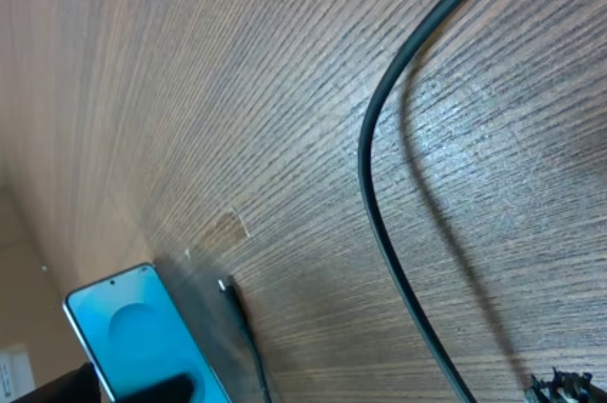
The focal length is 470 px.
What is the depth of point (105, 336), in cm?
31.7
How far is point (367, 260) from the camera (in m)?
0.172
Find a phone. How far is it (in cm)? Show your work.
Pixel: (122, 312)
Opposite edges: (108, 392), (194, 343)
Size in the image = √((194 - 108)² + (392 - 343)²) = 99 px
Physical size ≈ 6.5 cm
Distance from the camera = focal length × physical size / size in the image = 470 × 6.5 / 99 = 30.9 cm
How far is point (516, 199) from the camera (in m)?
0.119
